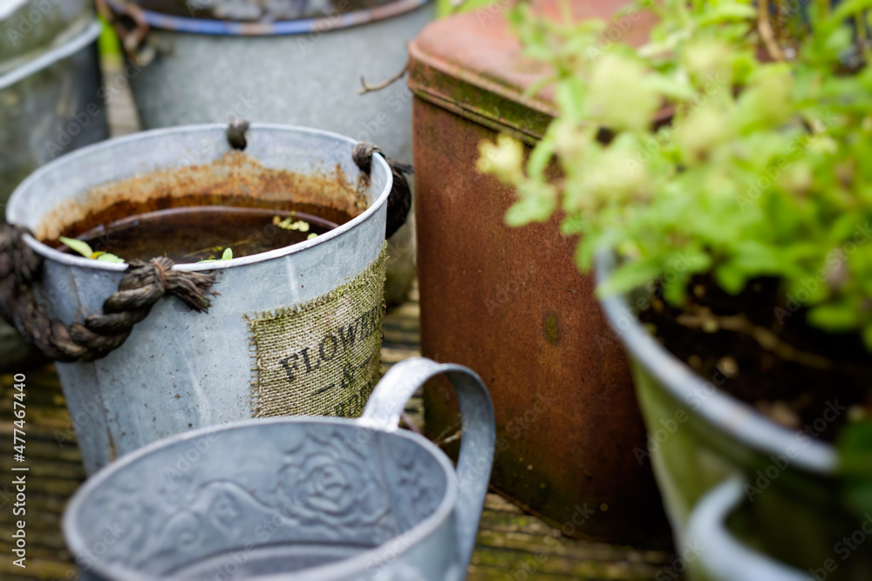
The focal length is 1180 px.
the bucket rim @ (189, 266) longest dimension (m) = 0.199
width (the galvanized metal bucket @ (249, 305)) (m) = 0.181
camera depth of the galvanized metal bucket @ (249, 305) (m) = 0.602
